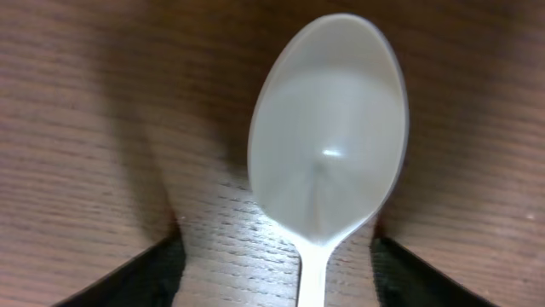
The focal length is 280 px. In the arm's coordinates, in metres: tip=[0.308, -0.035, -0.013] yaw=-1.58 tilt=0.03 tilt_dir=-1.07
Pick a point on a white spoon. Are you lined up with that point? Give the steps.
White spoon: pixel (329, 120)
Going straight down, the gripper lands at: (272, 249)
Offset right in the picture ≈ 0.015 m
Offset up in the picture ≈ 0.049 m
Picture right, in the arm's axes = (cos(yaw), sin(yaw)) = (cos(-1.58), sin(-1.58)) = (-0.009, -1.000)
Picture up, in the arm's axes = (-sin(yaw), cos(yaw)) = (1.000, -0.009)
Move = offset right × picture right + offset up × picture up = 0.015 × (-0.009, -1.000) + 0.049 × (1.000, -0.009) = (0.049, -0.015) m
Goal = tip + move = (0.308, -0.035) + (0.049, -0.015) = (0.357, -0.050) m
Distance to move = √(0.049² + (-0.015)²) = 0.051 m
Lined up (within 0.02 m)? 0.051 ≥ 0.02, so no
